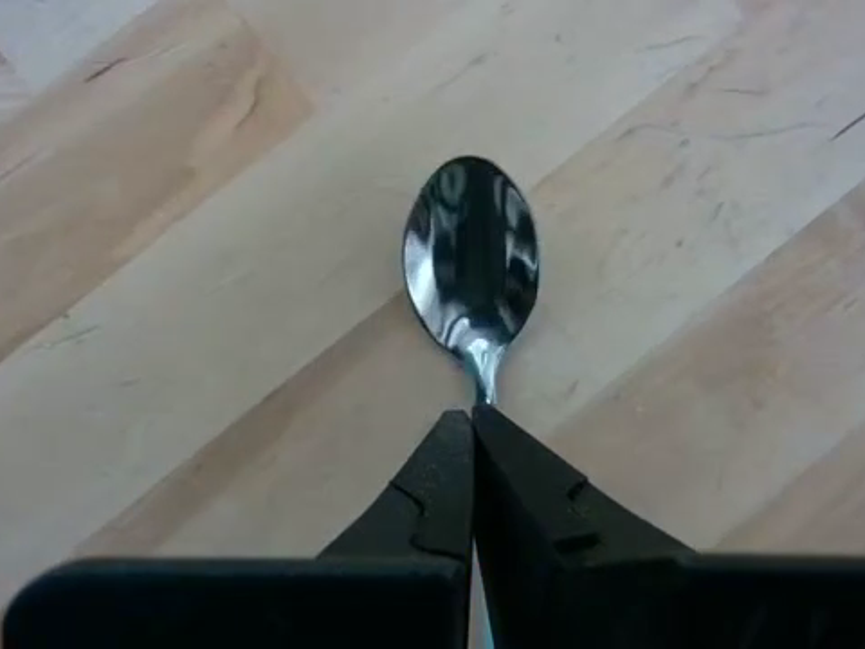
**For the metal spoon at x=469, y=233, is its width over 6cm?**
No

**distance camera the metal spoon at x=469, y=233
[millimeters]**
120mm

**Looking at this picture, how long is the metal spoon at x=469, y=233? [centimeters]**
4.5cm

